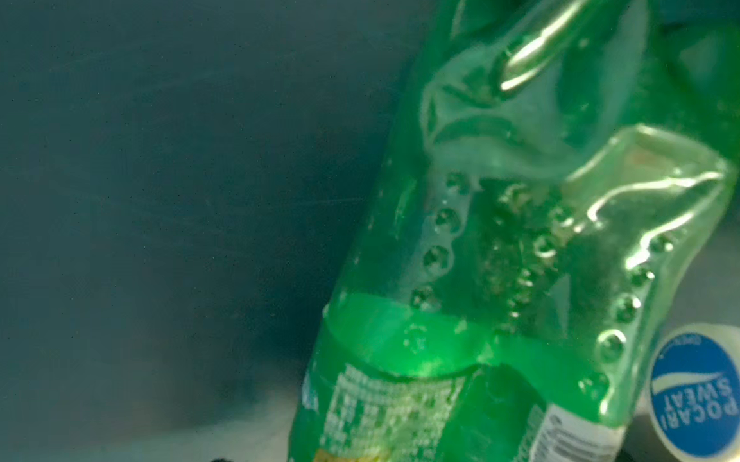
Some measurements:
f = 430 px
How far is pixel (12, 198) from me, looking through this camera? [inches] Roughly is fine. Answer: 4 inches
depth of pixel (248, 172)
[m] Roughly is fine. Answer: 0.11 meters
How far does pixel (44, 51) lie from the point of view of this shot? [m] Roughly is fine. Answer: 0.10 meters
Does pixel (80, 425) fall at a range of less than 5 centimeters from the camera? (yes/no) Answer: No
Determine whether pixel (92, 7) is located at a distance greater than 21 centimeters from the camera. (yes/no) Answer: No
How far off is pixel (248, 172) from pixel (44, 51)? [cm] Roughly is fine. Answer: 5 centimeters
